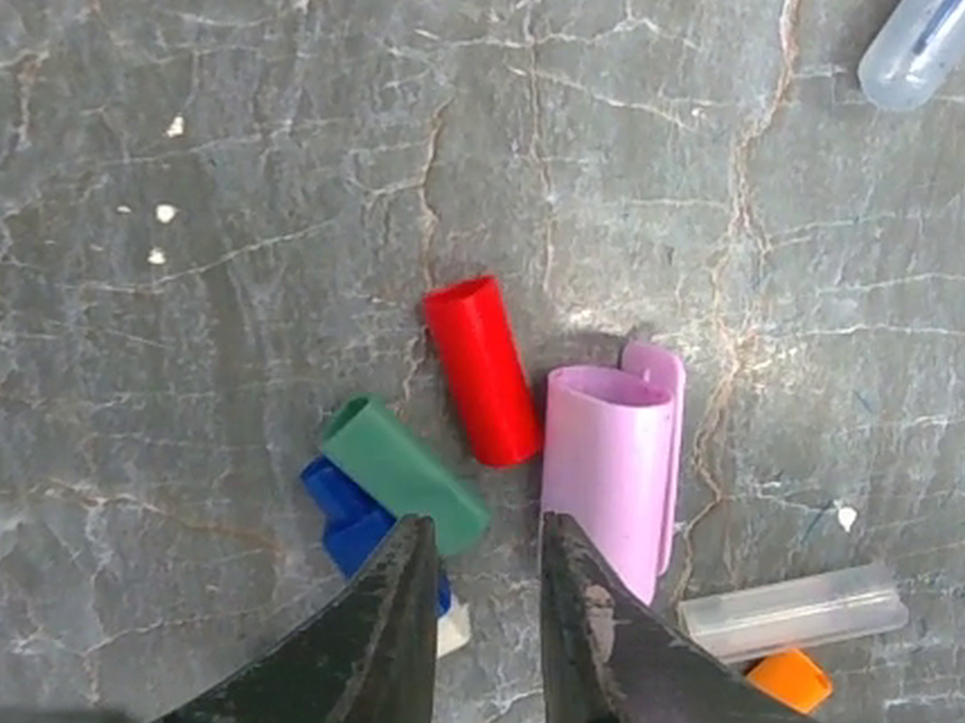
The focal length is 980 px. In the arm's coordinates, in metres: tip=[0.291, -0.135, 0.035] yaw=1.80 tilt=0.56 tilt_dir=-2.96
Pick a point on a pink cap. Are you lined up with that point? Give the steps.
Pink cap: pixel (614, 408)
Where the gripper would land: (484, 475)
Error right in the image: about 0.020 m
Error up in the image: about 0.018 m
Image right, in the arm's axes = (cos(yaw), sin(yaw)) = (cos(1.80), sin(1.80)) = (-0.227, 0.974)
Image up, in the arm's axes = (-sin(yaw), cos(yaw)) = (-0.974, -0.227)
Move = error right * image right + error up * image up = 0.020 * (-0.227, 0.974) + 0.018 * (-0.974, -0.227) = (-0.022, 0.015) m
New position = tip + move = (0.291, -0.135) + (-0.022, 0.015) = (0.269, -0.120) m
Length of the move = sqrt((-0.022)^2 + 0.015^2) = 0.027 m
Lined up (within 0.02 m)? 0.027 >= 0.02, so no
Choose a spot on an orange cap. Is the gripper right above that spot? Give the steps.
Orange cap: pixel (799, 674)
Where the gripper would land: (484, 475)
Error right in the image: about 0.060 m
Error up in the image: about -0.043 m
Image right, in the arm's axes = (cos(yaw), sin(yaw)) = (cos(1.80), sin(1.80)) = (-0.227, 0.974)
Image up, in the arm's axes = (-sin(yaw), cos(yaw)) = (-0.974, -0.227)
Move = error right * image right + error up * image up = 0.060 * (-0.227, 0.974) + (-0.043) * (-0.974, -0.227) = (0.028, 0.068) m
New position = tip + move = (0.291, -0.135) + (0.028, 0.068) = (0.319, -0.067) m
Length of the move = sqrt(0.028^2 + 0.068^2) = 0.074 m
Lined up (within 0.02 m)? 0.074 >= 0.02, so no
